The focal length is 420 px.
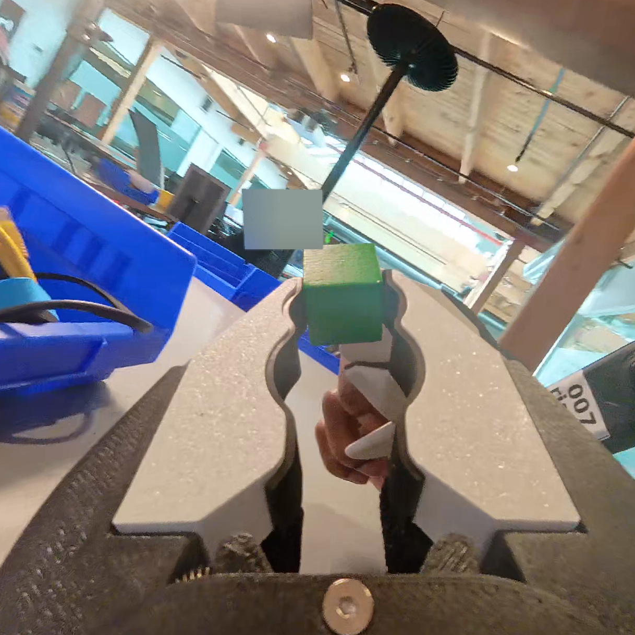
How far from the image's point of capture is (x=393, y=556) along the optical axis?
25.5 cm

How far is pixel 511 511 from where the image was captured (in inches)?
2.45

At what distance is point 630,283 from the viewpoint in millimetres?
4655

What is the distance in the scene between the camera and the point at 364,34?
4626 mm

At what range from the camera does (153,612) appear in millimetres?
51

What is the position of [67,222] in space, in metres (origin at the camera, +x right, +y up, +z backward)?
(-0.174, 0.066, -0.312)

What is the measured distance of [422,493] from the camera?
68mm

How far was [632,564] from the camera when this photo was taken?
54mm

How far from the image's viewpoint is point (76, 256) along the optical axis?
30.9 centimetres

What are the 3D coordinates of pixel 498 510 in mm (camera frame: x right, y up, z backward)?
(28, -30, -62)

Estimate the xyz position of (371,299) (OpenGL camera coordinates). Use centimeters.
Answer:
(1.8, 0.5, -13.2)

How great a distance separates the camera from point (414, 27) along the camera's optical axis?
4.817 ft
